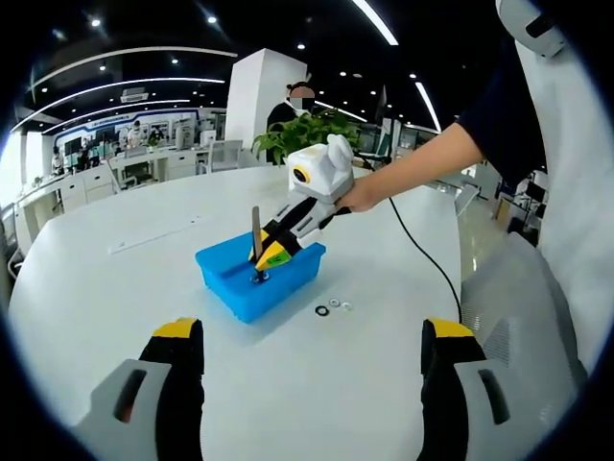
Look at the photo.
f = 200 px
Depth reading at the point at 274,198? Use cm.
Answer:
68.2
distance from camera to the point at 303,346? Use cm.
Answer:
20.7
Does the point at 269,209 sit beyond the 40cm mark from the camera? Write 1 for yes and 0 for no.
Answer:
1
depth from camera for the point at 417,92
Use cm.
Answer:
328.2
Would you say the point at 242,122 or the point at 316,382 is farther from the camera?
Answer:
point at 242,122
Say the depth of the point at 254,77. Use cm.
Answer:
250.2
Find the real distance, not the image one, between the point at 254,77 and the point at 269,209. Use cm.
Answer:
319.8
